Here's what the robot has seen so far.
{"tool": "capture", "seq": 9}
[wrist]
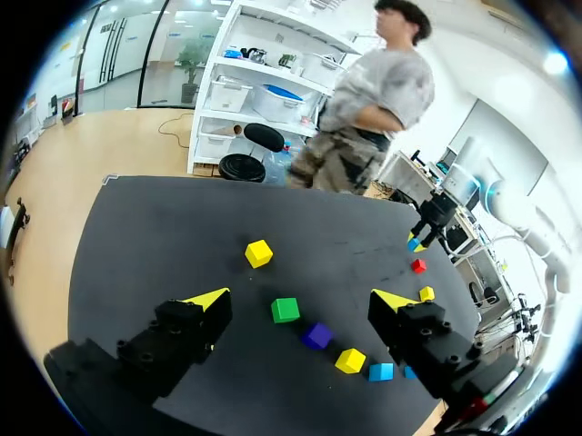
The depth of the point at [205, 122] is one thousand three hundred three millimetres.
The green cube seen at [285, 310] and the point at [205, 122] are one thousand six hundred twenty-four millimetres apart.
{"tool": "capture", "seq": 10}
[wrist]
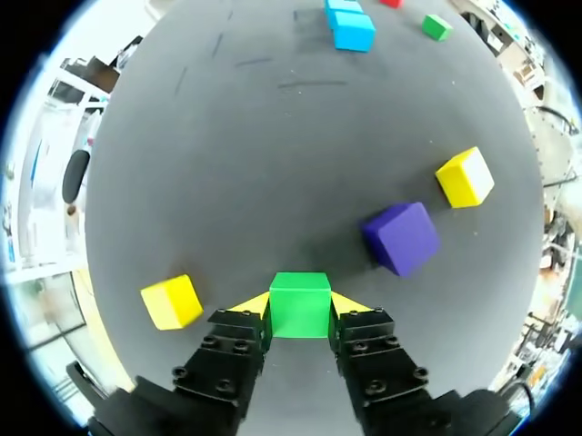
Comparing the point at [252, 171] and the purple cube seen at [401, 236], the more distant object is the point at [252, 171].
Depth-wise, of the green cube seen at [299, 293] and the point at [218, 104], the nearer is the green cube seen at [299, 293].
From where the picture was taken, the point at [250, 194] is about one hundred nineteen millimetres away.
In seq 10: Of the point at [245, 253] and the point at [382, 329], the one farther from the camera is the point at [245, 253].
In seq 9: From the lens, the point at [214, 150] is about one thousand three hundred fifty-one millimetres away.
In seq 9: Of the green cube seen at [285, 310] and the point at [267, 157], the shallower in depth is the green cube seen at [285, 310].
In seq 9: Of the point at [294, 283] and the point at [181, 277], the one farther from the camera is the point at [294, 283].
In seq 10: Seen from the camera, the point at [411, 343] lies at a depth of one hundred fifteen millimetres.
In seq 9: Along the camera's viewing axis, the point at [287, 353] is two hundred twenty-three millimetres out.
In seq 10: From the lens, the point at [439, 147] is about one hundred eleven millimetres away.
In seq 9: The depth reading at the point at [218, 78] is nine hundred eighty-two millimetres.
